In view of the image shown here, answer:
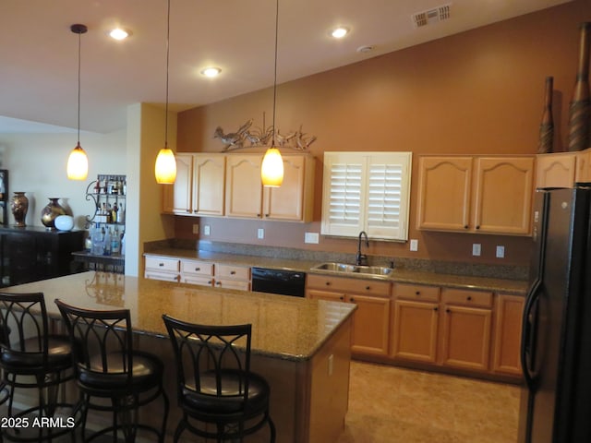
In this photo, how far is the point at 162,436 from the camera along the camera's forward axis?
2297 millimetres

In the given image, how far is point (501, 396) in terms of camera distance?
338cm

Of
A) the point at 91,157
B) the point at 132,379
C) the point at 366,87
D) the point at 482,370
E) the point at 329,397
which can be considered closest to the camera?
the point at 132,379

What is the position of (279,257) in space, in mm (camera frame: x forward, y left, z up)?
(4750, 188, -414)

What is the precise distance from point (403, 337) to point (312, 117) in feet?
8.19

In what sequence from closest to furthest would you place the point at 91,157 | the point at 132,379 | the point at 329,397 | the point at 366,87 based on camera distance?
the point at 132,379, the point at 329,397, the point at 366,87, the point at 91,157

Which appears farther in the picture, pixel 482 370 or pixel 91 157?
pixel 91 157

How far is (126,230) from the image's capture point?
15.8 feet

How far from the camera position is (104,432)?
2.35 metres

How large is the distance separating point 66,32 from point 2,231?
425 cm

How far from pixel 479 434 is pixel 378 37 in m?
3.38

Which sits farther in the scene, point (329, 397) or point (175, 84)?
point (175, 84)

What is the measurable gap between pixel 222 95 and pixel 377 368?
341cm

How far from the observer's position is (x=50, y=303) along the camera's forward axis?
101 inches

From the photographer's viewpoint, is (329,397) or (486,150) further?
(486,150)

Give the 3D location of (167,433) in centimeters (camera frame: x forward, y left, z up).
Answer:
(244, 76, -127)

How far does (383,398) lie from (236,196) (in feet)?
8.38

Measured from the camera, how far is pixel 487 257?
4.02 metres

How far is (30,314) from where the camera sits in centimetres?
227

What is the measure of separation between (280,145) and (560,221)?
11.1 feet

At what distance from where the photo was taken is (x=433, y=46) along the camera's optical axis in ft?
13.4

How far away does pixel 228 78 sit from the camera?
169 inches

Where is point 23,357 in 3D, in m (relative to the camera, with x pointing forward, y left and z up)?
(2.24, 1.49, -0.75)
